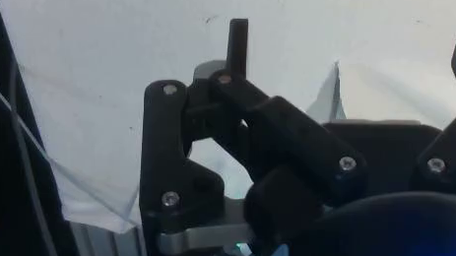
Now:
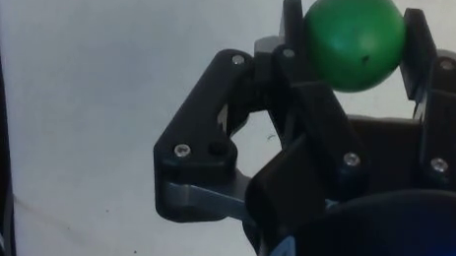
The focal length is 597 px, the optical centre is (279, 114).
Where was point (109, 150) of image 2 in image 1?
[88, 47]
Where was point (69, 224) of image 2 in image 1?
[75, 112]
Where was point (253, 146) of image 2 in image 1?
[196, 29]
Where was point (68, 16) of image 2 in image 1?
out of view
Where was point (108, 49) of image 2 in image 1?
out of view
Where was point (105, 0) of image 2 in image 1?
out of view
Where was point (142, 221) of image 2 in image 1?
[129, 102]
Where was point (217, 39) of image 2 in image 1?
out of view
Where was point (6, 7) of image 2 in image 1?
out of view
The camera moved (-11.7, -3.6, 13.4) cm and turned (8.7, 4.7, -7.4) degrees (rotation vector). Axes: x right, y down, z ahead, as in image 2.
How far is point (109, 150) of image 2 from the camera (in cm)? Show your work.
Match in image 1: (88, 47)
Lens distortion: small
With the camera's turn undone = (88, 47) rotated by (-8.7, -4.7, 7.4) degrees = (39, 109)
Disparity in x = 39 − 109 = -70 px
Pixels from centre = 39 − 279 = -240 px
Depth = (focal length × move right − pixels from centre × move ahead) ÷ disparity = (597 × (-11.7) − (-240) × 13.4) ÷ (-70) = (-6984.9 − (-3216)) ÷ (-70) = -3768.9 ÷ (-70) = 53.8 cm
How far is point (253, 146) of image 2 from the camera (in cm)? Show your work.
Match in image 1: (196, 29)
Lens distortion: small
With the camera's turn undone = (196, 29) rotated by (-8.7, -4.7, 7.4) degrees = (153, 106)
Disparity in x = 153 − 253 = -100 px
Pixels from centre = 153 − 279 = -126 px
Depth = (focal length × move right − pixels from centre × move ahead) ÷ disparity = (597 × (-11.7) − (-126) × 13.4) ÷ (-100) = (-6984.9 − (-1688.4)) ÷ (-100) = -5296.5 ÷ (-100) = 53.0 cm
